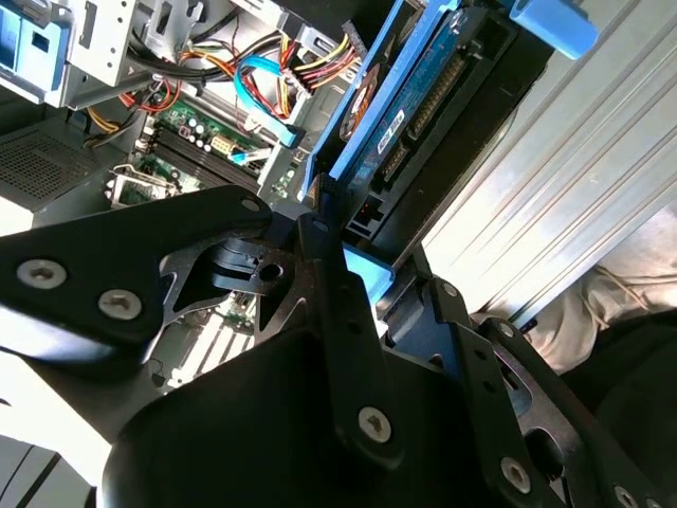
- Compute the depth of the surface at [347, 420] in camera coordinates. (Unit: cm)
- around 6.3 cm
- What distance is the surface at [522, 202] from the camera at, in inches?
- around 18.0 in
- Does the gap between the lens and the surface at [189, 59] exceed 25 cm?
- yes
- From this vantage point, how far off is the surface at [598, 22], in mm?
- around 362 mm
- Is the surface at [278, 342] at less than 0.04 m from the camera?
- no
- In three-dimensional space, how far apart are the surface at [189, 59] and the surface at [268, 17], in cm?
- around 17.0 cm
